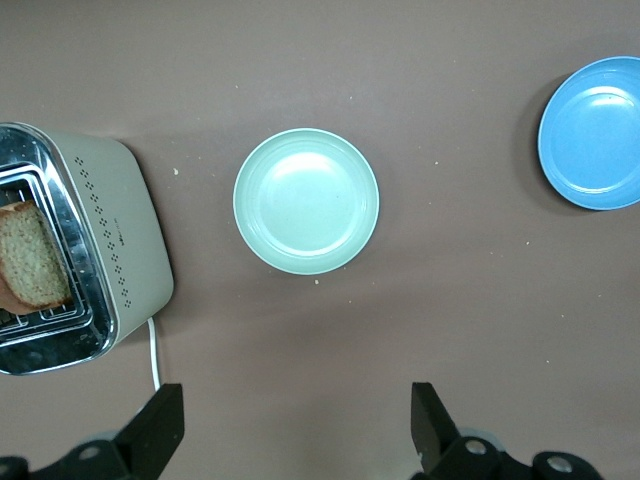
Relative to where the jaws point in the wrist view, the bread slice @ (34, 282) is 0.8 centimeters up.
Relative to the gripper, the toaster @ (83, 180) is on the left.
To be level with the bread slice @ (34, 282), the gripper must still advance 20.5 centimeters.
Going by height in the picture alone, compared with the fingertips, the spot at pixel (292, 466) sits lower.
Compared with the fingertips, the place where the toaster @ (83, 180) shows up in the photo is higher.
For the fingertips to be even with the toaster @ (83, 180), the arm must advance 23.9 centimeters.
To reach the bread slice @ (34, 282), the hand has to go left.
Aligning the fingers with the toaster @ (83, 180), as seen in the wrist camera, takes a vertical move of 10.7 centimeters up.
